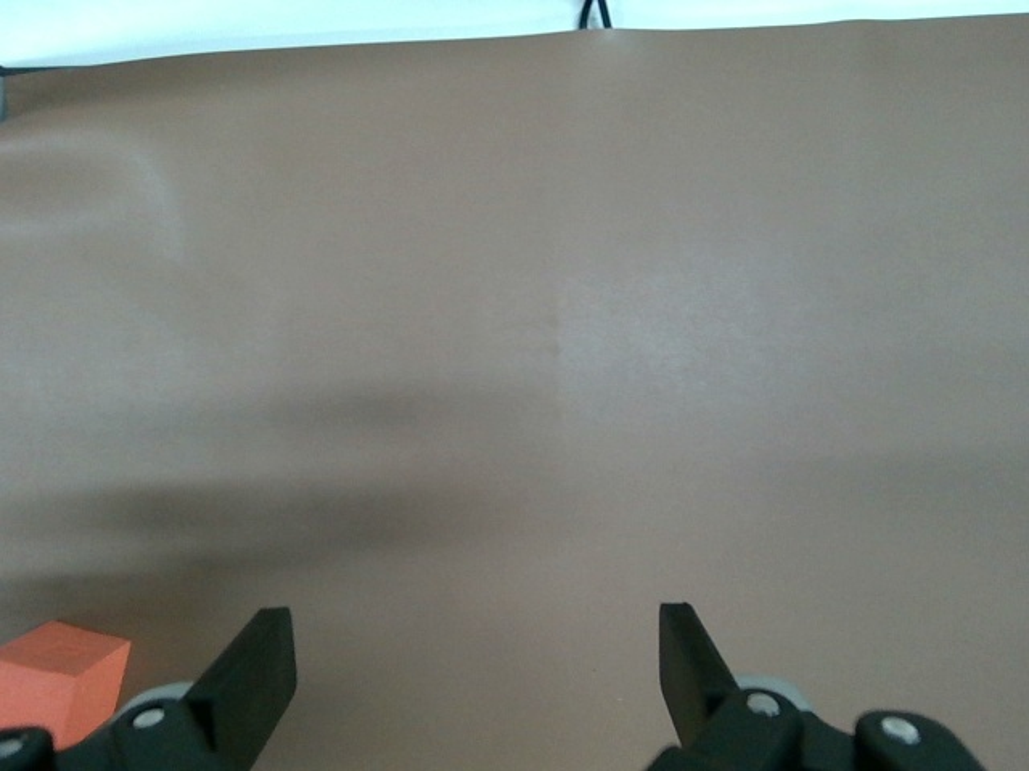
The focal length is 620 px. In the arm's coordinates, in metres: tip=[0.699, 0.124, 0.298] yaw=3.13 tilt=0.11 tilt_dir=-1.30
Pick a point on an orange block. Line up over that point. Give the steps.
Orange block: pixel (61, 673)
Spot straight below the gripper: (513, 464)
Error right in the image ~ -0.296 m
Error up in the image ~ -0.124 m
Image right, in the arm's axes = (cos(yaw), sin(yaw)) = (cos(3.13), sin(3.13)) = (-1.000, 0.012)
Image up, in the arm's axes = (-sin(yaw), cos(yaw)) = (-0.012, -1.000)
Move = error right * image right + error up * image up = -0.296 * (-1.000, 0.012) + (-0.124) * (-0.012, -1.000) = (0.297, 0.120) m
Goal = tip + move = (0.699, 0.124) + (0.297, 0.120) = (0.996, 0.244) m
Length of the move = sqrt(0.297**2 + 0.120**2) = 0.320 m
Lined up already (within 0.02 m)? 0.320 >= 0.02, so no
